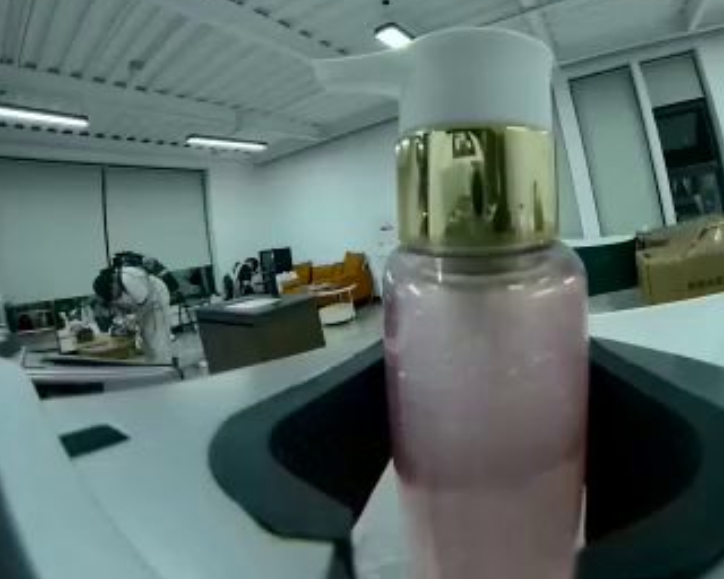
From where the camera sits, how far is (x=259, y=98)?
3902 mm

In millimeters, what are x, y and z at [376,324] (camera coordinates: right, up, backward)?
(165, -410, -4236)

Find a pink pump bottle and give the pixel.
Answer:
[485, 444]

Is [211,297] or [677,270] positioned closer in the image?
[677,270]

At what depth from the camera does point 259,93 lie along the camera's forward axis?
3.758 metres

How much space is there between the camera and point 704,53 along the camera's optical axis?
1.835 m

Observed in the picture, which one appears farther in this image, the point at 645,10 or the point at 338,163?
the point at 338,163

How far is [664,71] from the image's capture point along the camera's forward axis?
89.76 inches

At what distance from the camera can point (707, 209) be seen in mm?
2493

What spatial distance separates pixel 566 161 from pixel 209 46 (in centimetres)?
391.9

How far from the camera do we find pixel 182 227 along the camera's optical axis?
5568 millimetres

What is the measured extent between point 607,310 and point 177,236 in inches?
232.10

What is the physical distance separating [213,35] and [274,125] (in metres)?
2.213

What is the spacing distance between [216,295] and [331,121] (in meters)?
3.407

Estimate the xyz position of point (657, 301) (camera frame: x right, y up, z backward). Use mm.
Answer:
(2106, -246, -1966)

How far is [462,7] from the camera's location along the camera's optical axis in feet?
6.941

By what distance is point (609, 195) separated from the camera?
122.24 inches

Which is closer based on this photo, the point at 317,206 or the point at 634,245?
the point at 634,245
